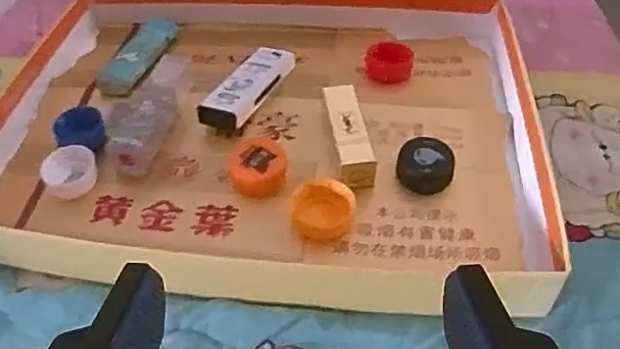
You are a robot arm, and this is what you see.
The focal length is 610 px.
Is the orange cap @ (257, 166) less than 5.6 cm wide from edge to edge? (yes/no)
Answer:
yes
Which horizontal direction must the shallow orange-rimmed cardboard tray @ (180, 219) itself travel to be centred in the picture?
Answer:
right
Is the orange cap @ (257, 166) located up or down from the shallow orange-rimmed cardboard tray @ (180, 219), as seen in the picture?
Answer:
up
